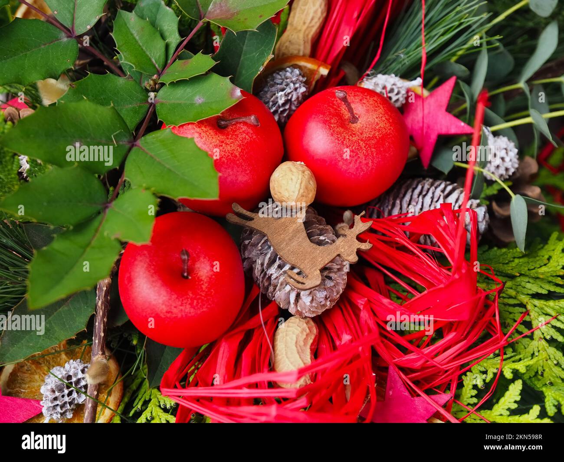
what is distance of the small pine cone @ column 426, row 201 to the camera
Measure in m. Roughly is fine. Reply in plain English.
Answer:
About 0.24 metres from the camera.
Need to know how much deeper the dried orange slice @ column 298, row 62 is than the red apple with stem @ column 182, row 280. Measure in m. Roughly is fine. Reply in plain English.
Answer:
About 0.04 metres further away.
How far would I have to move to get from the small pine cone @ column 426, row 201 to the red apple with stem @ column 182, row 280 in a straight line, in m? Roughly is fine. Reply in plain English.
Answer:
Best guess: 0.09 metres.
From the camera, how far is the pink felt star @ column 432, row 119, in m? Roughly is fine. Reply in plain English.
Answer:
That's 0.24 metres.
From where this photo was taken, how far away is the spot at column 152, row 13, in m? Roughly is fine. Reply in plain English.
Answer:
Roughly 0.21 metres from the viewpoint.
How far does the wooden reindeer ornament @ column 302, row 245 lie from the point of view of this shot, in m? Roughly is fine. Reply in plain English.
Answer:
Roughly 0.21 metres from the viewpoint.
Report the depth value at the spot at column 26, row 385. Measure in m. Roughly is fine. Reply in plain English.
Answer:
The depth is 0.23 metres.
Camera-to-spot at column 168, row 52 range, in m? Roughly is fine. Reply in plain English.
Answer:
Roughly 0.21 metres from the viewpoint.
